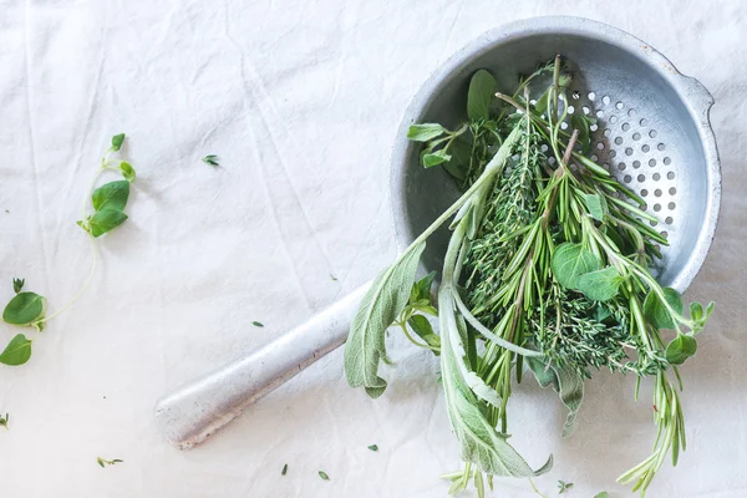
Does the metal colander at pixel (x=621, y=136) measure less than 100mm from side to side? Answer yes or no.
No
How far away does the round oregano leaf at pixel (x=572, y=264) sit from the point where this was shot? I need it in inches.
Somewhere near 26.8in.
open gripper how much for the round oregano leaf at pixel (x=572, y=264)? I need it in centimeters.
Probably around 2.2cm.
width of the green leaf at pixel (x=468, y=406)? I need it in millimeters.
It's about 26mm across.
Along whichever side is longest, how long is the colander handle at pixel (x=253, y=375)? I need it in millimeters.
148mm.
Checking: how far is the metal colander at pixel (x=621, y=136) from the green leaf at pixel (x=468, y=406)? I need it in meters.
About 0.188m apart.
